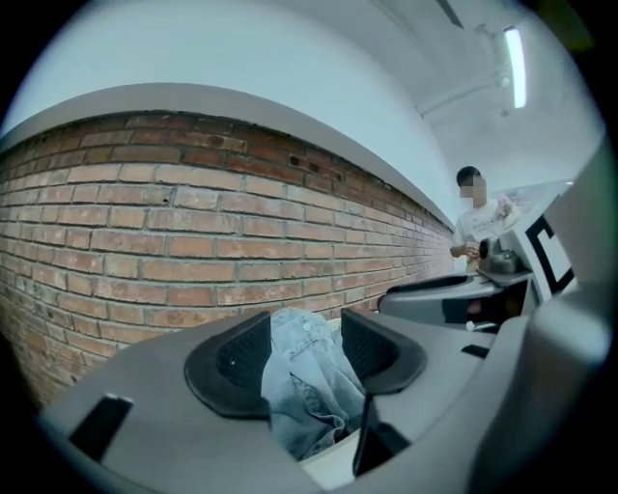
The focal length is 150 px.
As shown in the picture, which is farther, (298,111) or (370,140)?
(370,140)

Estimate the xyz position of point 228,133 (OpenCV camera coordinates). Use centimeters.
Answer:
(-22.2, -31.5, 32.4)

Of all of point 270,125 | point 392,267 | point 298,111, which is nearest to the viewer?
point 298,111

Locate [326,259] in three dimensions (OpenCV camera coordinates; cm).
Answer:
(6.6, 4.9, 47.5)

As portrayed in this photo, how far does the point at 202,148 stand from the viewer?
29.3 cm

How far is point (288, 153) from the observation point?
16.38 inches

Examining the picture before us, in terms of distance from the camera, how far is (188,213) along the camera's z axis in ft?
0.933

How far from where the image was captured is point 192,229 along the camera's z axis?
11.37 inches

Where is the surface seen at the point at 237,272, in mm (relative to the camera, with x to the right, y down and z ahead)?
(-173, 71, 337)

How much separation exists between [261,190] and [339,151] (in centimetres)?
29.8

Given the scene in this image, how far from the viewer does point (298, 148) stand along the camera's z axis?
1.428ft

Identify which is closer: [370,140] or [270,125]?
[270,125]

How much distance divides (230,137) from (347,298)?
65.2cm

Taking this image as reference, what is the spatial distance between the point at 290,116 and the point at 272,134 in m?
0.114

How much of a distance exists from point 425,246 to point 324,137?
1.132 meters

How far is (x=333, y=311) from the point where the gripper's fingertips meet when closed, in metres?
0.423

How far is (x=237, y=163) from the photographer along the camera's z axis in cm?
34.1

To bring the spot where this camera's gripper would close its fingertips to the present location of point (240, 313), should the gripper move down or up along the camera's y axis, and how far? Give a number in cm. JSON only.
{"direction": "down", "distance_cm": 12.4}

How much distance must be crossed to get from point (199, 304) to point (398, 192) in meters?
1.038

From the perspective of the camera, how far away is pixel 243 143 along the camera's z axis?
0.348 meters

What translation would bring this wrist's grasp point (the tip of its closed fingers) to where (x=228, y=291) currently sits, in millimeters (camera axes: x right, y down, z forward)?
(-201, 64, 213)

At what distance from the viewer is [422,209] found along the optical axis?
0.978 metres

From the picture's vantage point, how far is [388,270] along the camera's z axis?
0.664 m

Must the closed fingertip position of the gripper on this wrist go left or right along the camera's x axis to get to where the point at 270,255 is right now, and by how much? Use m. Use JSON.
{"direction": "left", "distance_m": 0.104}

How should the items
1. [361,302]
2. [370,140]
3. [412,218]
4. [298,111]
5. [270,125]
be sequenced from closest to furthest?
[298,111], [270,125], [370,140], [361,302], [412,218]

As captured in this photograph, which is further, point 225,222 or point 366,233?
point 366,233

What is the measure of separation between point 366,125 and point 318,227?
411 mm
